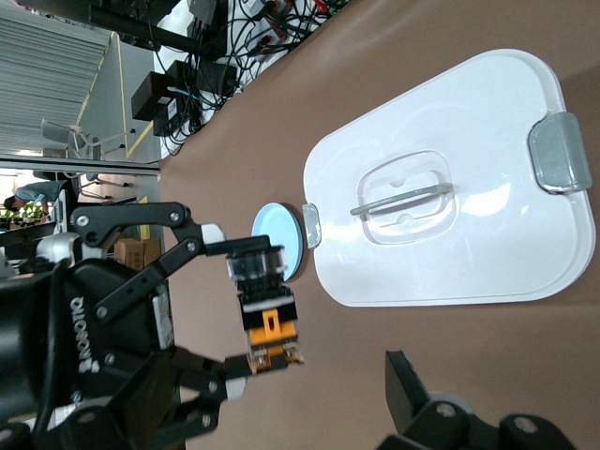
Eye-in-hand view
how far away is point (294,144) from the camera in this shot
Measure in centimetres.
78
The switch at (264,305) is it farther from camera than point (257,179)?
No.
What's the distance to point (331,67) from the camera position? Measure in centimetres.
70
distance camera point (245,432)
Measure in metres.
0.98
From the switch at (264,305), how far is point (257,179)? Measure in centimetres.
73
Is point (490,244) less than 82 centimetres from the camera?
Yes.
